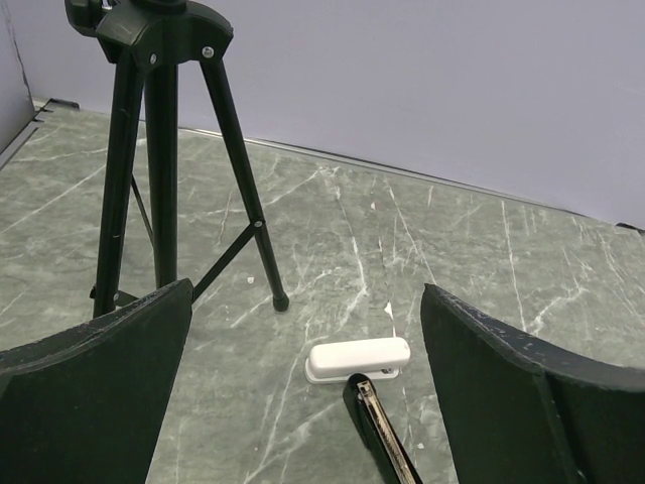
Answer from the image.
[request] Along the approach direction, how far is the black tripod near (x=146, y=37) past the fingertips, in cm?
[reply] 11
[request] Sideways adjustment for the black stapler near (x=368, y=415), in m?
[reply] 0.05 right
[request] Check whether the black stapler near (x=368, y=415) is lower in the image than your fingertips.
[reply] yes
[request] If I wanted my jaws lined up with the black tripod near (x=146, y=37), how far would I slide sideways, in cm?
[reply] 8 left
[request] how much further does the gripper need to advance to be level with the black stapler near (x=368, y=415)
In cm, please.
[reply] 3
